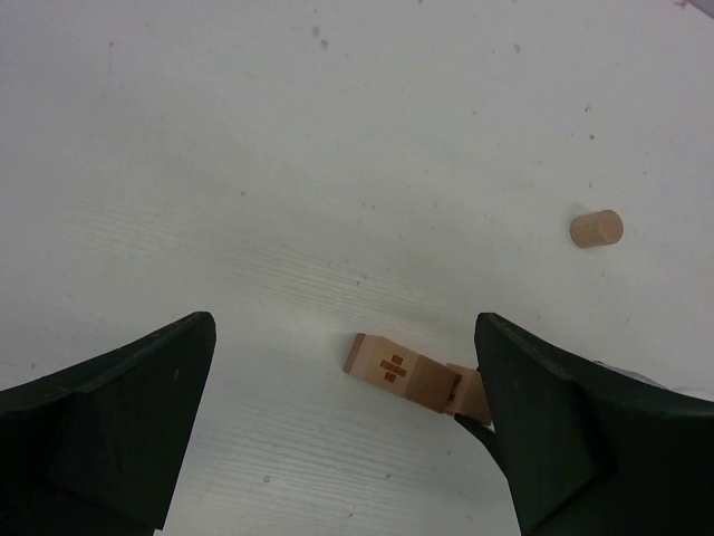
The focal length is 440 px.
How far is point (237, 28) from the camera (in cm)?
30.6
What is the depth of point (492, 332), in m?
0.131
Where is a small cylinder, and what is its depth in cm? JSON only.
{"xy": [600, 228], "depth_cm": 36.4}
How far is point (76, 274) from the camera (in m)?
0.257
